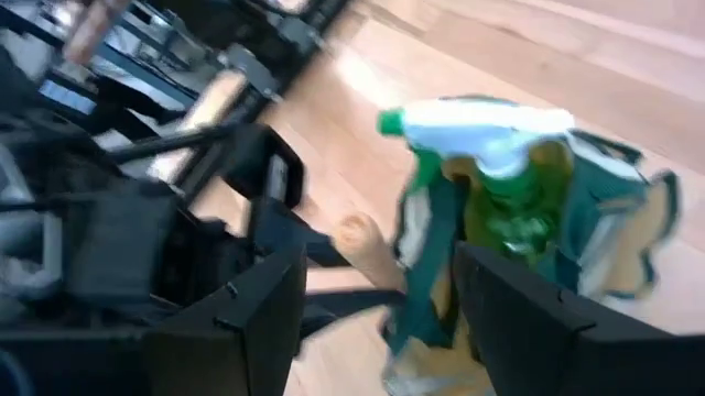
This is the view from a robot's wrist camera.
Prompt: Aligning with the green spray bottle. Lateral correction? Vertical correction (meters)? Format: JSON Count left and down as positive.
Response: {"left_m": -0.060, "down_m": -0.022}

Prompt: Is the gripper going to be short of the green spray bottle even after moving 0.06 meters in the direction it points? Format: JSON
Response: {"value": true}

